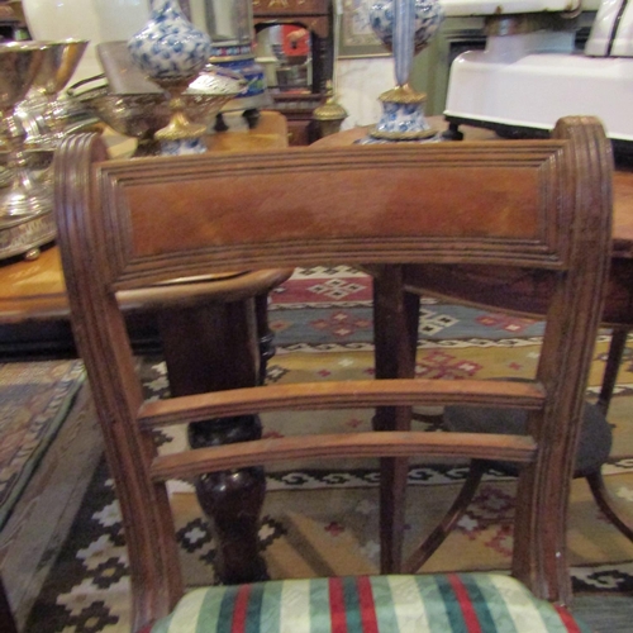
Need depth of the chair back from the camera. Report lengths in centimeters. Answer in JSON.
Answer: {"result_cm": 76}
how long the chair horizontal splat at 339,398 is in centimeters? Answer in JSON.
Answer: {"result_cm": 35}
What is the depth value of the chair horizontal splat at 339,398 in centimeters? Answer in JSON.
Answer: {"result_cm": 79}
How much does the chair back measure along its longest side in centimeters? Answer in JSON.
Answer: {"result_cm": 44}
